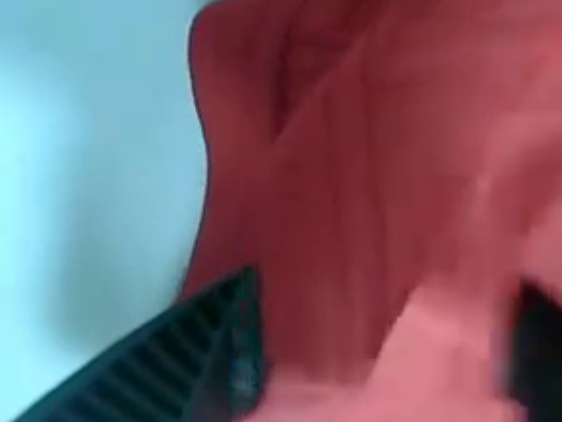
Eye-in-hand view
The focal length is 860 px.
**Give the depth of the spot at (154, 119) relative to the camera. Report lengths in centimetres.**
14.9 centimetres

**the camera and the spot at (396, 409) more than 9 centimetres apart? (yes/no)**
yes

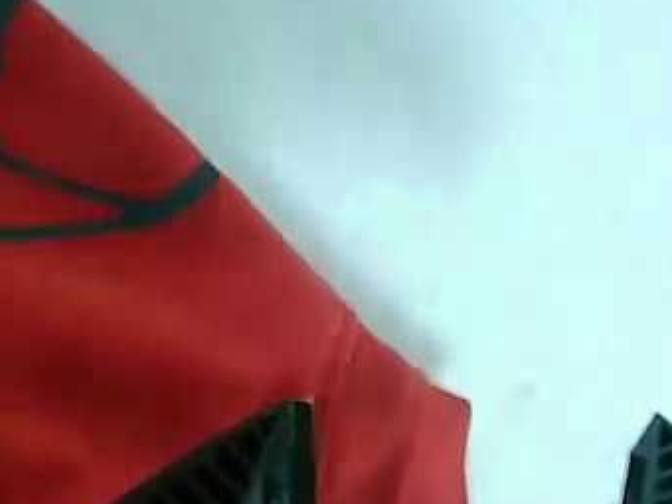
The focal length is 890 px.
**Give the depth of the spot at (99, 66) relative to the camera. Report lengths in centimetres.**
16.0 centimetres

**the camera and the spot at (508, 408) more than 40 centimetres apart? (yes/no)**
no

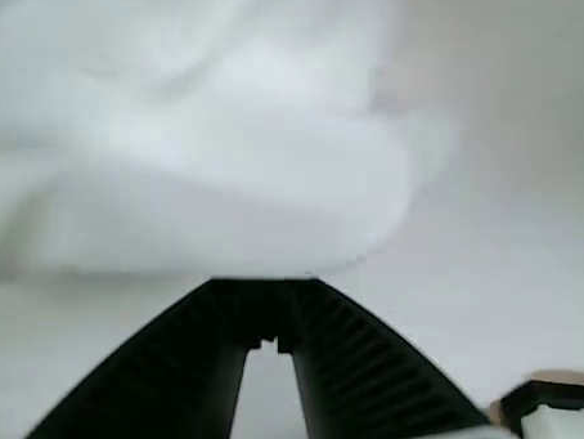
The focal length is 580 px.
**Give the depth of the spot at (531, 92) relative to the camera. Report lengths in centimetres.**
14.3 centimetres

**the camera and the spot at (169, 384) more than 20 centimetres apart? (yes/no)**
no

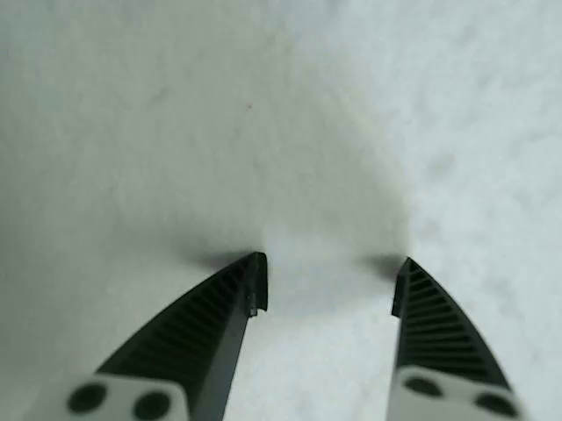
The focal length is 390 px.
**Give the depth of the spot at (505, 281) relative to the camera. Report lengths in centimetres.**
12.4 centimetres

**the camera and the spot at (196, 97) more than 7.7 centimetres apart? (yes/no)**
yes

